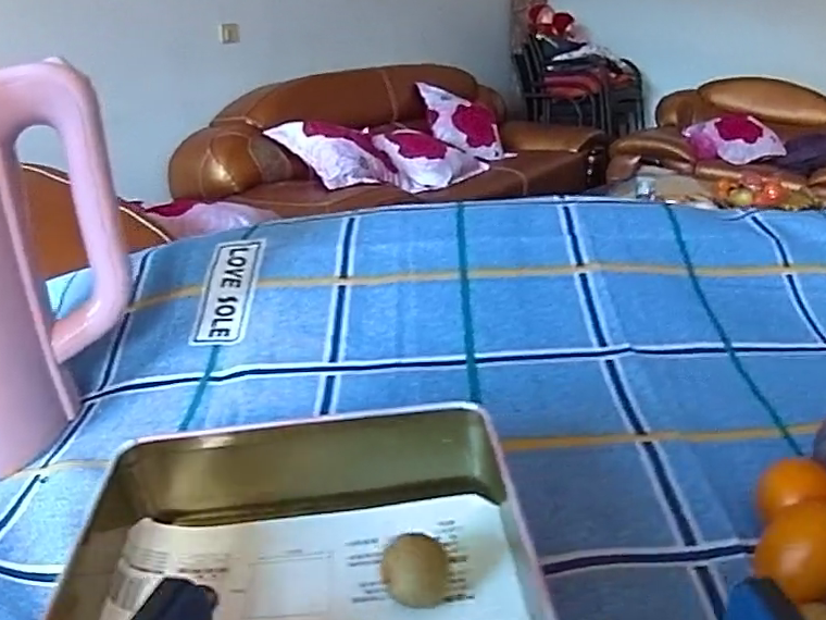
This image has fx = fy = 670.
Query: What gripper opening do I need for the small greenish-brown fruit @ 414,567? I need it in centimetres. Reply in plain English.
Result: The small greenish-brown fruit @ 414,567 has a width of 2.3 cm.
Query: Where along the depth axis is the small greenish-brown fruit @ 414,567, counting from the camera? I need it in centimetres. Reply in plain English.
Result: The z-distance from the camera to the small greenish-brown fruit @ 414,567 is 21.9 cm.
